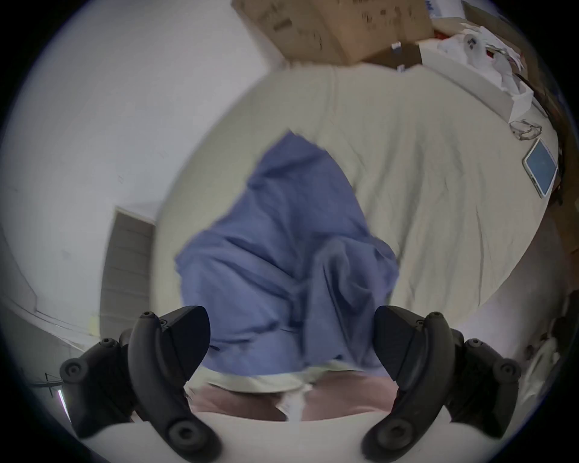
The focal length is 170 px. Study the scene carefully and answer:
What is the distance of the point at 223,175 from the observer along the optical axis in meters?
0.521

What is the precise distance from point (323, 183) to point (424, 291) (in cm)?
20.4

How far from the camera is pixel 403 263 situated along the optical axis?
0.190 meters

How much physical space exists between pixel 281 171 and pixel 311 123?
16.5 cm

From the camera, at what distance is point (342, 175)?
0.250m

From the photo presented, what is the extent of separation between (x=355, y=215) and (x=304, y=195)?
79 mm

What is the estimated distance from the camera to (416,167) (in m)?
0.204

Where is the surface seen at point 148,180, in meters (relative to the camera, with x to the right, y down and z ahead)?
(-0.991, -0.361, 0.900)

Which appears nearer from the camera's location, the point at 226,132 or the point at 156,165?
the point at 226,132

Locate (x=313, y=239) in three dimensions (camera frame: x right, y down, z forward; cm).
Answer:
(3.2, 1.0, 22.0)

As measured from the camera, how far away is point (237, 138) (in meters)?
0.552

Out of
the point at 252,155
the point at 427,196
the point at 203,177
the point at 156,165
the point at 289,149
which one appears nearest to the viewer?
the point at 427,196

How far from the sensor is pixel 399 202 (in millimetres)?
211

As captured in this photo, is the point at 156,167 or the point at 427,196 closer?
the point at 427,196

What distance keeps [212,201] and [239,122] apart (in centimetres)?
37.5

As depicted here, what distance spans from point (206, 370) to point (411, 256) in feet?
1.838

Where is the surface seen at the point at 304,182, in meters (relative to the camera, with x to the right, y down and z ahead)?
(0.023, -0.076, 0.254)

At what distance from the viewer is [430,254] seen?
17.1cm

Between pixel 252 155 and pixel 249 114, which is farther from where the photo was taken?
pixel 249 114

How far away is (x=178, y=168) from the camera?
0.957 meters

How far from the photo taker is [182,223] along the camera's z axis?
64.9cm

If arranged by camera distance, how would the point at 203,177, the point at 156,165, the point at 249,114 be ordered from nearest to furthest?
the point at 249,114 < the point at 203,177 < the point at 156,165

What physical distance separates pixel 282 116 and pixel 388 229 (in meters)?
0.427
